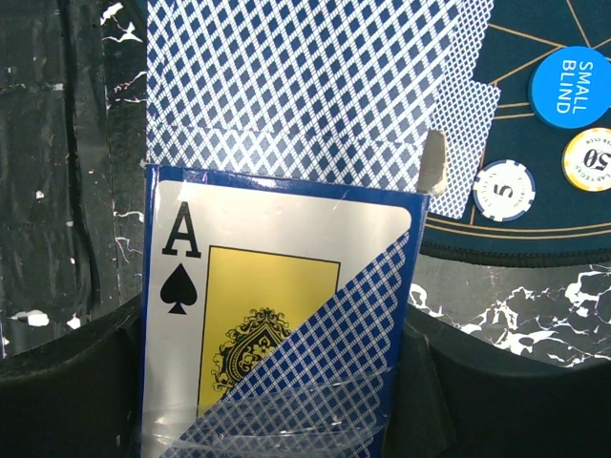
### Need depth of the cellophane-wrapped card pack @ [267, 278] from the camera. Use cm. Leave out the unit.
10

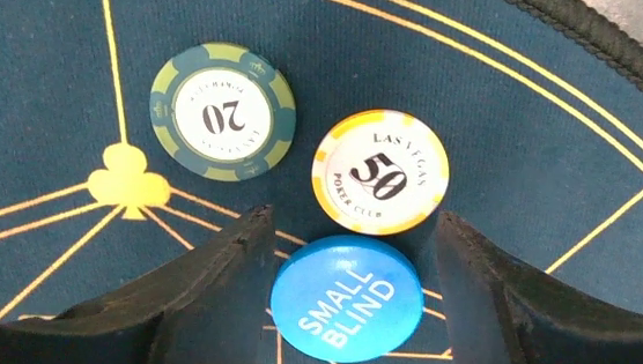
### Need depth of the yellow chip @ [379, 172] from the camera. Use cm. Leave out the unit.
15

